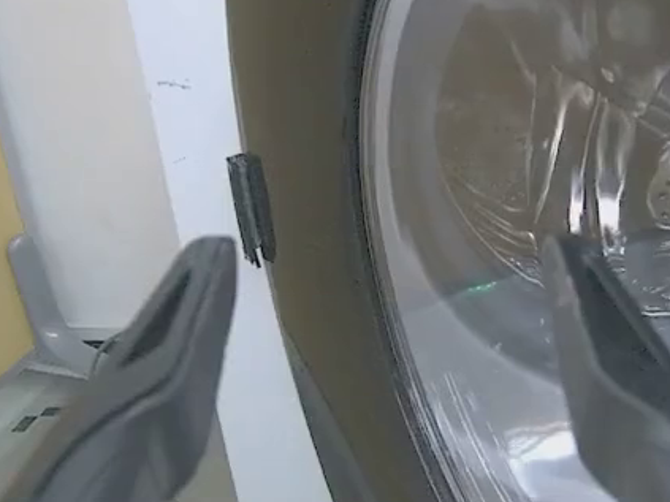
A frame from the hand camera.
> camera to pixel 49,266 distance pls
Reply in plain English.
From where the picture was taken, pixel 49,266 is about 119 centimetres away.
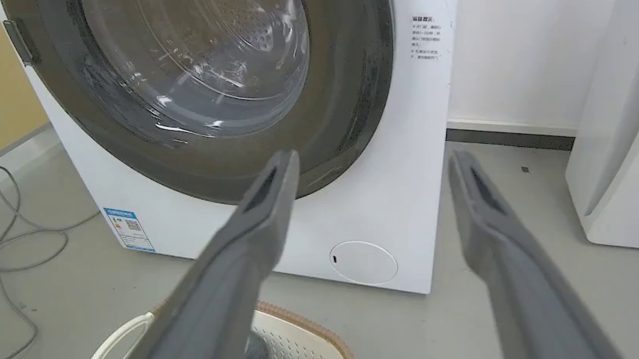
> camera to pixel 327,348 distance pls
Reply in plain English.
From where the picture was taken, pixel 327,348 is about 49 centimetres away.
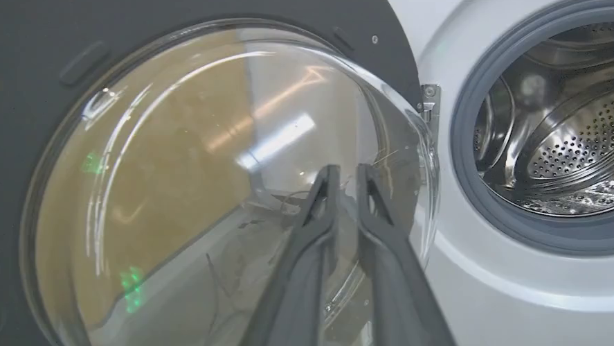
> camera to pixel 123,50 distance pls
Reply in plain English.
From where the picture was taken, pixel 123,50 is about 20 centimetres away.
